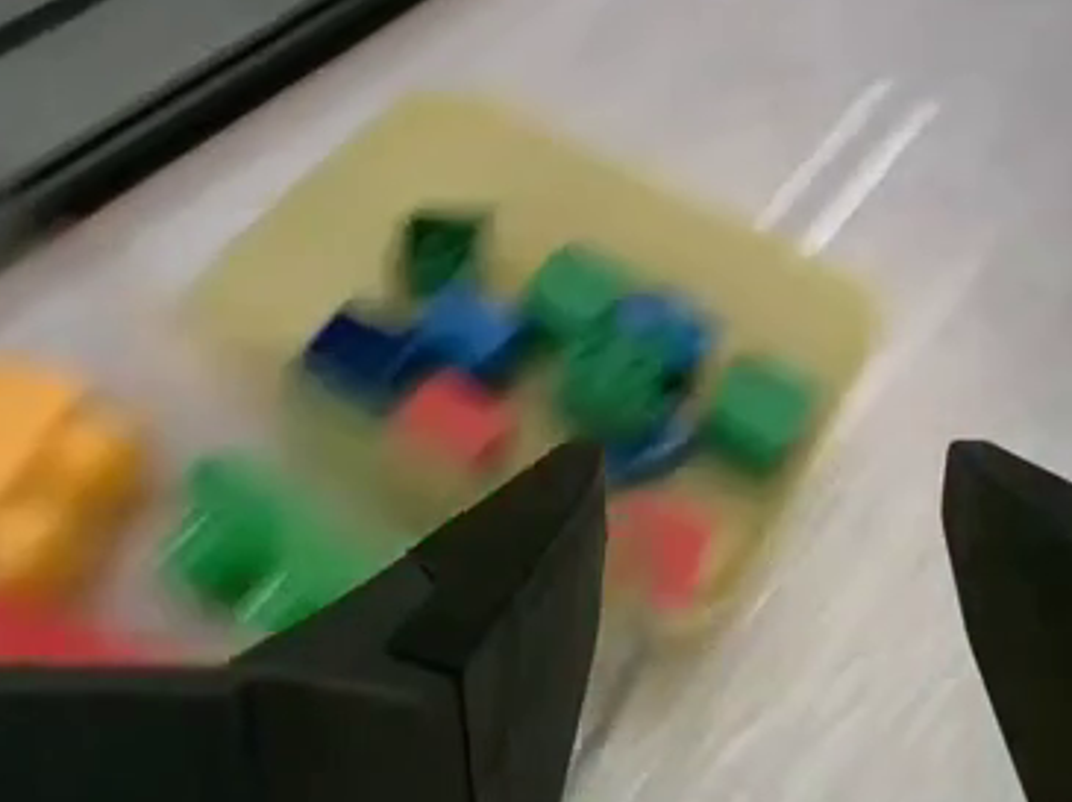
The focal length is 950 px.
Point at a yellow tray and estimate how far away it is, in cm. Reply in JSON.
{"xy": [453, 154], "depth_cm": 40.2}
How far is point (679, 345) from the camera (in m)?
0.324
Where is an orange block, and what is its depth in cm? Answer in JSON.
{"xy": [1, 492], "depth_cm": 27.9}
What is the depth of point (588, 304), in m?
0.335
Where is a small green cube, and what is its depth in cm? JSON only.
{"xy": [759, 406], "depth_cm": 31.6}
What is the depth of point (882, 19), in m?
0.493
